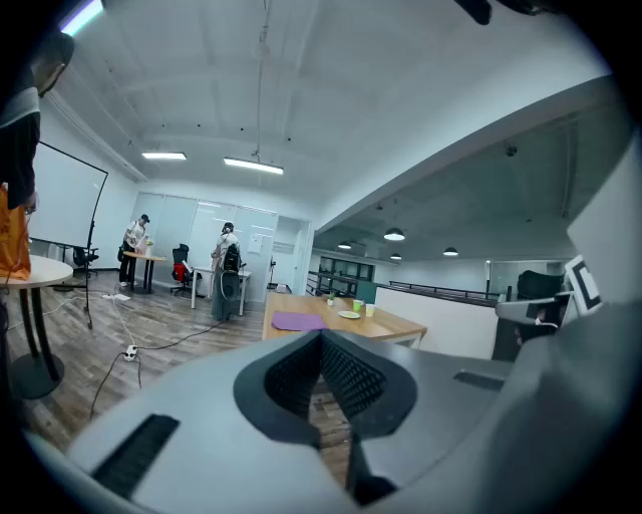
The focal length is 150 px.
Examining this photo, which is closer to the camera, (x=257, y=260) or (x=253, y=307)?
(x=253, y=307)

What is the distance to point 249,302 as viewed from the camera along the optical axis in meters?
3.604

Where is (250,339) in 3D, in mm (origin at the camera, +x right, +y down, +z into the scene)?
(-945, 1143, 1797)

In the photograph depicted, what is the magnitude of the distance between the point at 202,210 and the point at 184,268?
5.384ft

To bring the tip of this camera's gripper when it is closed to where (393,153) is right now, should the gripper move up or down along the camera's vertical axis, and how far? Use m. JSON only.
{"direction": "up", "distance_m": 1.308}

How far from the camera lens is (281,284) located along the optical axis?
5466 mm

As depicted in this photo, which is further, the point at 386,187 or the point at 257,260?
the point at 257,260

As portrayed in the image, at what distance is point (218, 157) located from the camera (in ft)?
10.106

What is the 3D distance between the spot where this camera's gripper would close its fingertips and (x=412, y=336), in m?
1.013

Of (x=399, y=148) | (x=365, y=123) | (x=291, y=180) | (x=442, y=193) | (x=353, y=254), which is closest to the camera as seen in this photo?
(x=399, y=148)

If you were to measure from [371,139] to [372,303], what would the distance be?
247.1cm

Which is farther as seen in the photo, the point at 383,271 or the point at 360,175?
the point at 383,271

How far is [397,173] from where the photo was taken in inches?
56.56

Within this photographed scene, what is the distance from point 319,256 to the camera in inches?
220.83

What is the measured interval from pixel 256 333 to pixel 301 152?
12.654ft

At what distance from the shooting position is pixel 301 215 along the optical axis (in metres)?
4.133

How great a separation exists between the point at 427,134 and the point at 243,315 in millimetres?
3779

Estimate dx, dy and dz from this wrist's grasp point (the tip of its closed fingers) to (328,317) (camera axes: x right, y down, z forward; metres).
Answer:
(0.050, 0.352, 0.837)

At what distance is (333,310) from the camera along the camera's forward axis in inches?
44.61

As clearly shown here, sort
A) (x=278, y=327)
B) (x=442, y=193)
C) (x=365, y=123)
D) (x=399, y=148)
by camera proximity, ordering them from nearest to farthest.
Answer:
(x=278, y=327), (x=399, y=148), (x=365, y=123), (x=442, y=193)

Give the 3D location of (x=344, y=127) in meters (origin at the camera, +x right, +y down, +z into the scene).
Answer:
(0.489, -2.521, 2.416)

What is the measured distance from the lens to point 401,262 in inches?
229.00

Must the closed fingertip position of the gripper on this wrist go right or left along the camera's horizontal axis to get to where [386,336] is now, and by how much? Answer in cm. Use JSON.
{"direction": "right", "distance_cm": 35.3}

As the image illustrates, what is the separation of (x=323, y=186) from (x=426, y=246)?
4.530m

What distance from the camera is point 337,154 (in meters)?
3.145

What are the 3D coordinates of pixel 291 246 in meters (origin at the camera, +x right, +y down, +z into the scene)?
(-1.024, -0.352, 5.389)

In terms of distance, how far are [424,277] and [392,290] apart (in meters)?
5.497
